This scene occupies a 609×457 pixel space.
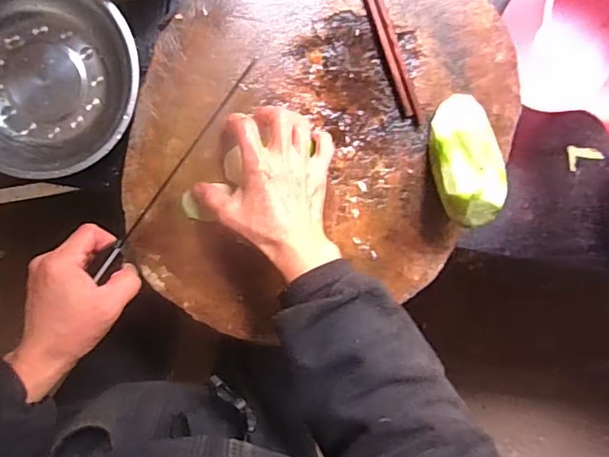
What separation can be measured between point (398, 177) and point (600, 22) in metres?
0.307

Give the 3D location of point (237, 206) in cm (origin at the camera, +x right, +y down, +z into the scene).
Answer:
(-6.3, -2.0, 44.1)

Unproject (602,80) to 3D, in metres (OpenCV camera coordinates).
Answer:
(0.332, -0.169, 0.670)

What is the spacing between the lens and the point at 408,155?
1.787 feet

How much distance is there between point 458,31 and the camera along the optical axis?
0.541 metres

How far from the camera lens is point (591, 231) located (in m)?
0.687

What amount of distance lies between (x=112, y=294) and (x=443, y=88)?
1.272ft

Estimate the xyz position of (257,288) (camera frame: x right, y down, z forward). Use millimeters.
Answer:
(-53, 63, 511)

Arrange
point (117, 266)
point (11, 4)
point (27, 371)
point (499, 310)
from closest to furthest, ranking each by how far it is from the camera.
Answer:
1. point (27, 371)
2. point (117, 266)
3. point (11, 4)
4. point (499, 310)

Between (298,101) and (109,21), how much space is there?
0.207 metres

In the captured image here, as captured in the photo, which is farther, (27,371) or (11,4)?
(11,4)

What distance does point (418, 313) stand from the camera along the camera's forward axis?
4.638ft

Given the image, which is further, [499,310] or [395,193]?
[499,310]

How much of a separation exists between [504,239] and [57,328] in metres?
0.530

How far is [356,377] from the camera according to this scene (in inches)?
15.01

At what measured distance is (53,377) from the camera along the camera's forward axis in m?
0.337

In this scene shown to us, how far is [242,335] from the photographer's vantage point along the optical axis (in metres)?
0.510

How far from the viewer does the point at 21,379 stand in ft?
1.066

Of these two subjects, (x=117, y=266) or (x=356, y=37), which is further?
(x=356, y=37)

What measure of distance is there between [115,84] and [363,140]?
0.890 ft

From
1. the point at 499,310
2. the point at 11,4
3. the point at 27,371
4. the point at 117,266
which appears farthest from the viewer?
the point at 499,310

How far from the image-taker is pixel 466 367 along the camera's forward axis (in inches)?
56.12

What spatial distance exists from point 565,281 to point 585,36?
0.817m
